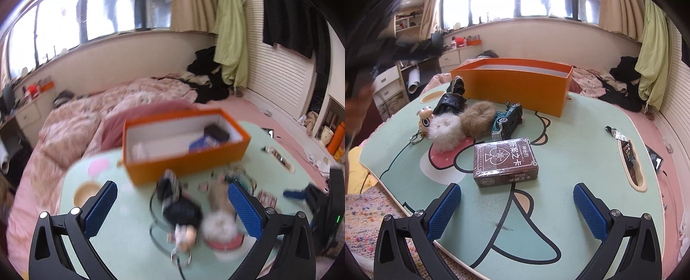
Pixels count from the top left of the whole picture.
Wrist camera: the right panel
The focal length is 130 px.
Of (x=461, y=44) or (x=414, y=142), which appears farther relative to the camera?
(x=461, y=44)

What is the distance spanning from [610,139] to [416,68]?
2144 millimetres

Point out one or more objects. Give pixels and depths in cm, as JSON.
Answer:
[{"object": "white fur scrunchie", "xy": [445, 133], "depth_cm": 13.4}]

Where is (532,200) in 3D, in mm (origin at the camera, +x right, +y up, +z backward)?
(13, -47, -107)

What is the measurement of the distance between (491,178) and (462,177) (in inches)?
1.46

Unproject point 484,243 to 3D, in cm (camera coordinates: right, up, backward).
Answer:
(-2.5, -7.5, -7.9)

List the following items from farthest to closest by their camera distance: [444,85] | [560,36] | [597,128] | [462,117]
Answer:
[560,36] → [444,85] → [597,128] → [462,117]

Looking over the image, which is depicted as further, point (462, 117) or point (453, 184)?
point (462, 117)

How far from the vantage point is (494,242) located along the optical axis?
8.0 centimetres

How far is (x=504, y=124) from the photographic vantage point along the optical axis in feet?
0.46

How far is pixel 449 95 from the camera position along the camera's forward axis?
185 mm

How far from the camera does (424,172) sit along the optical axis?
12.6 cm

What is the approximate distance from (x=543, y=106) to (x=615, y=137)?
0.13m

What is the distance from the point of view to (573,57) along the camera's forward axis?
1043 mm

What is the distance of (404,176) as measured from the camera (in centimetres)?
11.9

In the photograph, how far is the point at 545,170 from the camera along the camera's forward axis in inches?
5.11

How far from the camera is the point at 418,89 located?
1.22 m

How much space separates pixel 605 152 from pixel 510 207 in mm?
135
